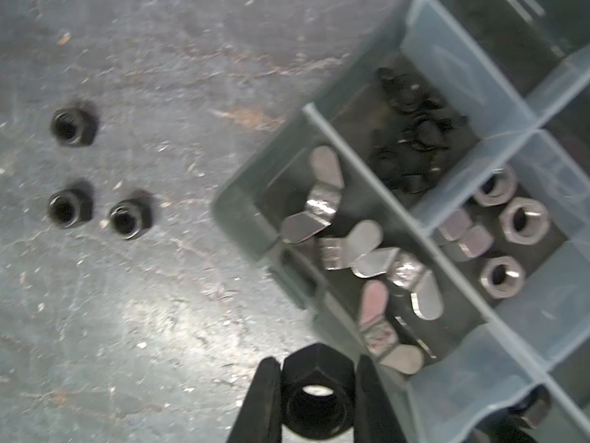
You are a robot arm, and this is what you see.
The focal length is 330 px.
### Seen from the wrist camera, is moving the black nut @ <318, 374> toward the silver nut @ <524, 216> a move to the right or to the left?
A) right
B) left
A)

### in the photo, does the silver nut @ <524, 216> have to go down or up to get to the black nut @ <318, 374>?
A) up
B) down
B)

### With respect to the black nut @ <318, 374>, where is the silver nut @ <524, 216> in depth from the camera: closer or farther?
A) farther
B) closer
A)

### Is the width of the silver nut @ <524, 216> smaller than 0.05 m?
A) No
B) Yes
B)

